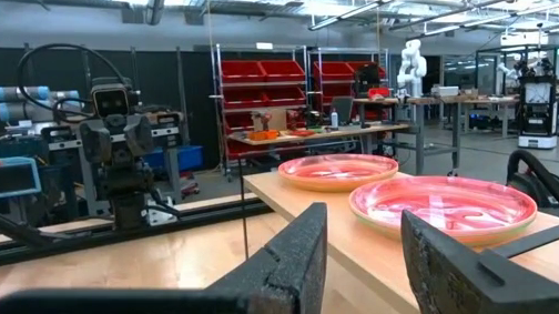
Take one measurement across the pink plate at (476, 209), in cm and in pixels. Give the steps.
Physical size: about 14.5 cm
Opposite edges: (349, 198), (533, 219)
Size in pixels = sqrt((533 - 349)^2 + (219 - 198)^2) = 185 px
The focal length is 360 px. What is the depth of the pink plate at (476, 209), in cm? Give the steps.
Depth = focal length * physical size / size in pixels = 360 * 14.5 / 185 = 28.2 cm
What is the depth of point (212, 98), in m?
4.292
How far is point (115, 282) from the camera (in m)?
0.516
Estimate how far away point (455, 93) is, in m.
3.871
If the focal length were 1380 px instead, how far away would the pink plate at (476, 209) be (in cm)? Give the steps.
Depth = focal length * physical size / size in pixels = 1380 * 14.5 / 185 = 108.2 cm
